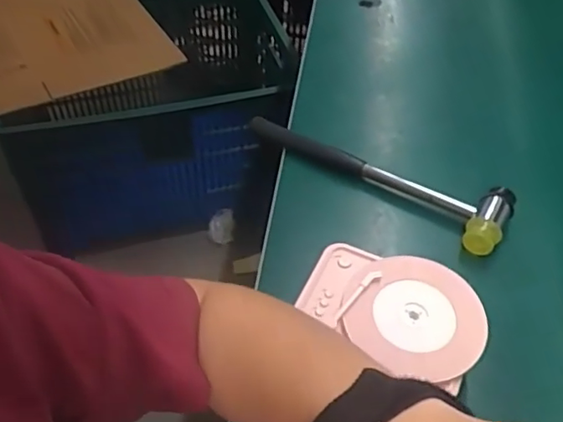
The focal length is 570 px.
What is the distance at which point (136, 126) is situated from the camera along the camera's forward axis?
3.828 feet

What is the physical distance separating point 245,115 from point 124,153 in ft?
0.906

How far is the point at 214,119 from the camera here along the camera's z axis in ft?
4.028

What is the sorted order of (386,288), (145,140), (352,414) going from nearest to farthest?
1. (352,414)
2. (386,288)
3. (145,140)

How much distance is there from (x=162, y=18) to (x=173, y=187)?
58.8 centimetres

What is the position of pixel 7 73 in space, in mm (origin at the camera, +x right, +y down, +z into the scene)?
(-582, -292, 1207)

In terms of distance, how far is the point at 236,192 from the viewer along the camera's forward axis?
4.535 feet

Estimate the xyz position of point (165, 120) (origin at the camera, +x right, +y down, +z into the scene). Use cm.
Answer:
(-23.6, -18.3, 115.5)

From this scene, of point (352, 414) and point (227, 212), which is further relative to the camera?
point (227, 212)

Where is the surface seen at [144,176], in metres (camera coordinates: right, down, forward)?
(-0.313, -0.079, 1.300)

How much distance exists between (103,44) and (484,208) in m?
1.035

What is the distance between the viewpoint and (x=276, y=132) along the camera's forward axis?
23.59 inches

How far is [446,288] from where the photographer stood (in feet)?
1.382

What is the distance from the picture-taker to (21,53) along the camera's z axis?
1.273 metres

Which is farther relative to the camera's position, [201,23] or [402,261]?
[201,23]

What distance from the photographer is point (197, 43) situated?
1674mm

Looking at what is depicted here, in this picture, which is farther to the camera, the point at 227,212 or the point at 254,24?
the point at 254,24

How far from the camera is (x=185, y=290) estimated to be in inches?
13.57

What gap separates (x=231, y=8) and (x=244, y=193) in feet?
1.796

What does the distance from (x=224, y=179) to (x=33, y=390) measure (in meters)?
1.120

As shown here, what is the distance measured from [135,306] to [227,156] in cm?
102.7

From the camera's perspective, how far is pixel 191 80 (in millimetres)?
1739

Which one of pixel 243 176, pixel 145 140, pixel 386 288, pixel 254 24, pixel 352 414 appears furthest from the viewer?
pixel 254 24
